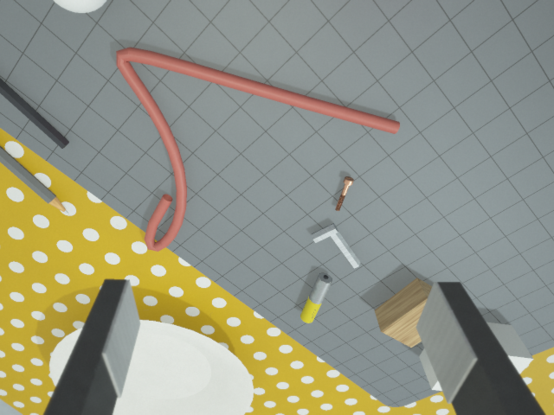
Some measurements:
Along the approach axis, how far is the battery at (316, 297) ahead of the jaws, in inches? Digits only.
4.3

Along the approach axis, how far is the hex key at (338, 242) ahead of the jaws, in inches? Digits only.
4.5

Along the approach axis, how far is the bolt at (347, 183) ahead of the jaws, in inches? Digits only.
4.6

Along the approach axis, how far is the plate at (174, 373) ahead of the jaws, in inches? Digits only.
4.5

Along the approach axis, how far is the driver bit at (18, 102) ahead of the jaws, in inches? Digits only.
4.9

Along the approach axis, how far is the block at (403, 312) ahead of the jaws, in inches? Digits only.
3.9

